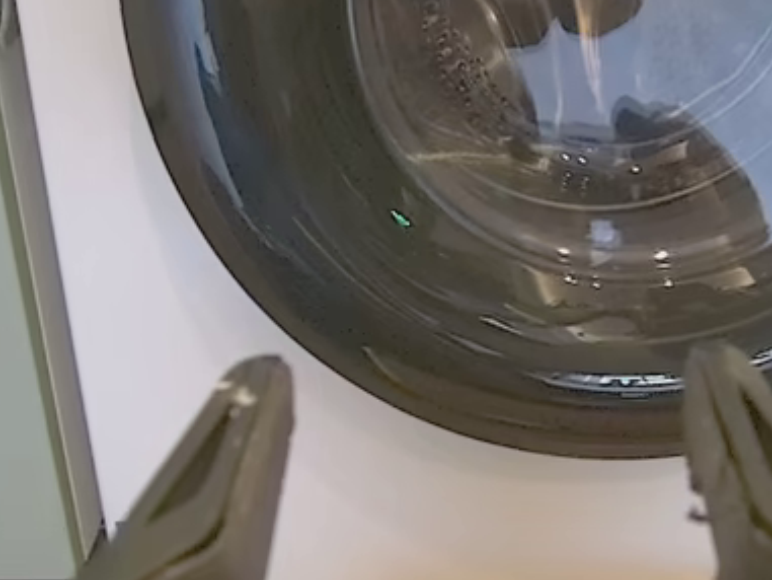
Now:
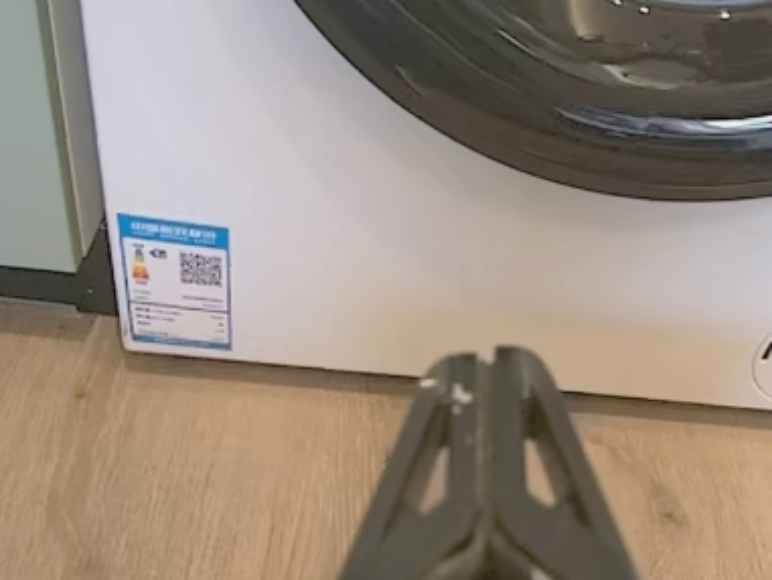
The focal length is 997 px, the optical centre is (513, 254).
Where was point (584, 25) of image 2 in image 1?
[540, 295]
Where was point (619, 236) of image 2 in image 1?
[609, 490]
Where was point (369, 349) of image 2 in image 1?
out of view
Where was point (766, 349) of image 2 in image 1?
out of view
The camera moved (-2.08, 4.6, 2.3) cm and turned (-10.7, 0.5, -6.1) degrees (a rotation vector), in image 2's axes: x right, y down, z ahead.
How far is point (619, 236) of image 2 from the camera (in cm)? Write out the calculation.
Same point in image 1: (609, 490)
Lens distortion: small
Without the rotation = (609, 490) rotated by (10.7, -0.5, 6.1) degrees = (583, 308)
Disparity in y = 308 - 236 = 72 px
Pixels from centre = 308 - 254 = 54 px
Depth = (focal length * move down - pixels from centre * move ahead) / disparity = (997 * 4.6 - 54 * 2.3) / 72 = (4586.2 - 124.2) / 72 = 4462 / 72 = 62.0 cm
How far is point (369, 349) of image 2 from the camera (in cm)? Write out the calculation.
Same point in image 1: out of view, so can't triangulate
Estimated depth ~ 68.6 cm
